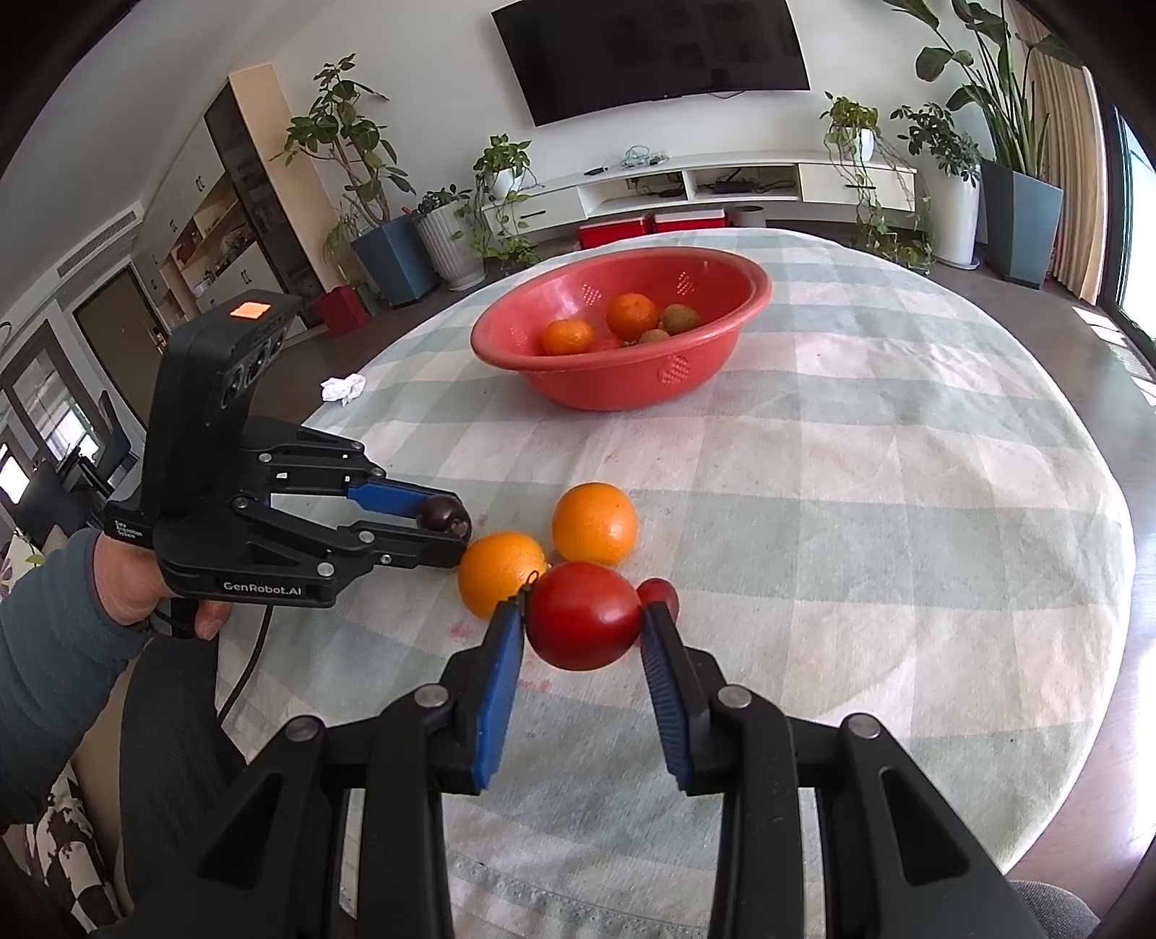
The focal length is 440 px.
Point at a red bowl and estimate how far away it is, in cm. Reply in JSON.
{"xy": [728, 288], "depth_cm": 27.0}
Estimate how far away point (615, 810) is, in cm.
12.1
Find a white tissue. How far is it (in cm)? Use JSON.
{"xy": [334, 389], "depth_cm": 38.8}
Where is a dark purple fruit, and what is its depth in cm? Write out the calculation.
Position in the image: (439, 513)
Edges: (420, 508), (471, 521)
Span in the image = √((471 - 420)² + (521 - 508)²) = 53 px
Real span ≈ 2.6 cm
Depth = focal length × real span / span in the image = 440 × 2.6 / 53 = 21.6 cm
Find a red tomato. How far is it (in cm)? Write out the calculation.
Position in the image: (584, 617)
Edges: (527, 616), (641, 616)
Span in the image = 641 - 527 = 114 px
Real span ≈ 3.1 cm
Depth = focal length × real span / span in the image = 440 × 3.1 / 114 = 12.0 cm
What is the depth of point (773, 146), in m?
1.425
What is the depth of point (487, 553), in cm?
17.5
